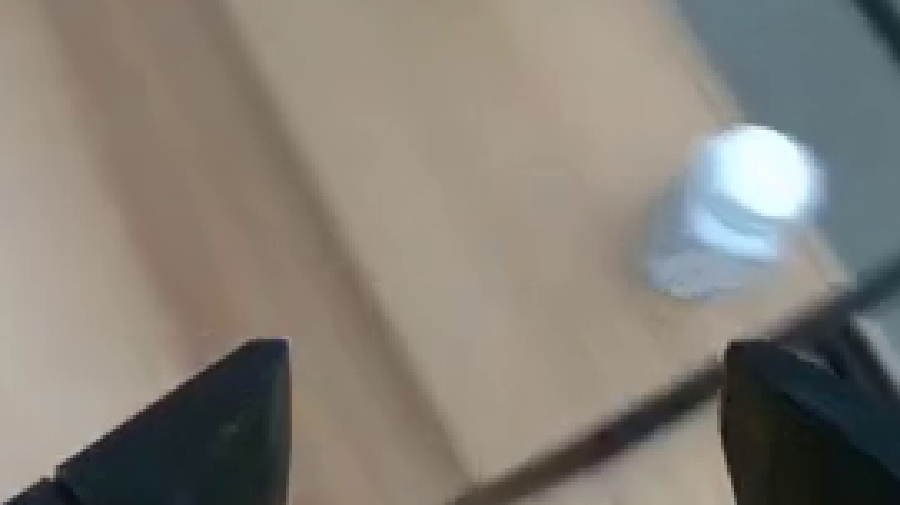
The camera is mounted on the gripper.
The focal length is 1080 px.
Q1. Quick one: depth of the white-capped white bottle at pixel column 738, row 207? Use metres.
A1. 0.407 m

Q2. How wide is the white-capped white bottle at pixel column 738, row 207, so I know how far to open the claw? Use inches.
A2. 2.0 in

